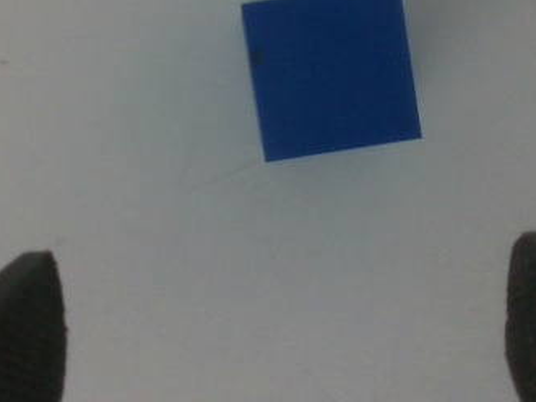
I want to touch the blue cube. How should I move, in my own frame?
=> Right by 0.015 metres; up by 0.008 metres; forward by 0.118 metres
